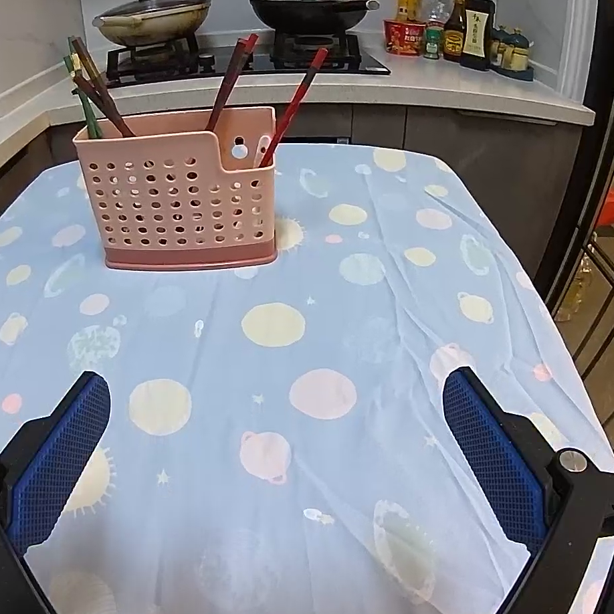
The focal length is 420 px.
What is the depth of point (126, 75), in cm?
93.0
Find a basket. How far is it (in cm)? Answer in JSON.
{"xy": [172, 198], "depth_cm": 36.8}
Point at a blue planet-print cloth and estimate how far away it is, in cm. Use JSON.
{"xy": [276, 506], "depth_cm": 22.7}
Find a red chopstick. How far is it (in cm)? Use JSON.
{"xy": [321, 53], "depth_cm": 35.2}
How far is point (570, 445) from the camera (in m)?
0.24
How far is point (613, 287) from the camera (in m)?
0.80
